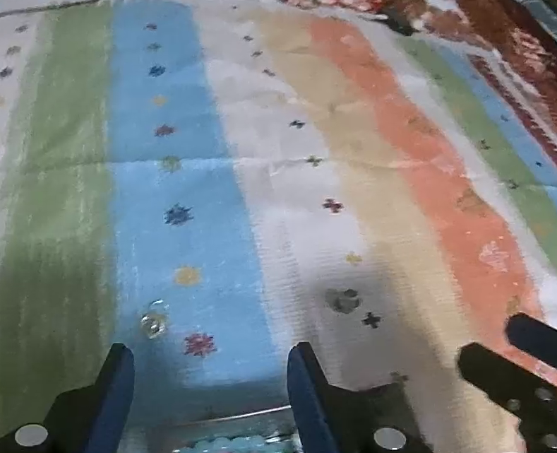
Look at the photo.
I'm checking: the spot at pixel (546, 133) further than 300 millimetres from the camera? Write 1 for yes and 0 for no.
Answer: 1
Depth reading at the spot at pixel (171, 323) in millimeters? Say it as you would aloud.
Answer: two hundred ninety-five millimetres
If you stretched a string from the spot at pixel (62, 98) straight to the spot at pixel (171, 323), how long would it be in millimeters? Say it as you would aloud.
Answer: two hundred eighty-nine millimetres
